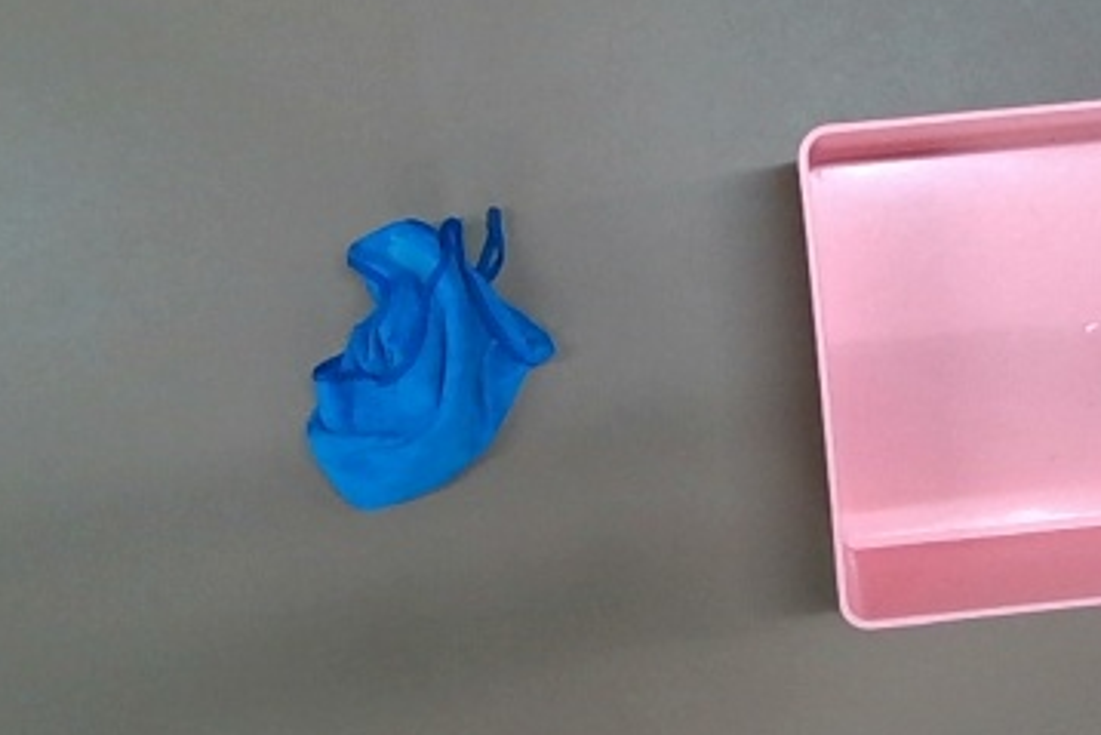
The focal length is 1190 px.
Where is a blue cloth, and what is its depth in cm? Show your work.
Location: (413, 401)
Endpoints: (368, 236), (460, 467)
Size in pixels = √((460 - 368)² + (467 - 236)²) = 249 px
True size ≈ 13.3 cm
Distance from the camera = focal length · true size / size in pixels = 1190 · 13.3 / 249 = 63.6 cm
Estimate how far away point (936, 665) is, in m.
0.678
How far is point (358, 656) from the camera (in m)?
0.681
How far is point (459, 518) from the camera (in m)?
0.670
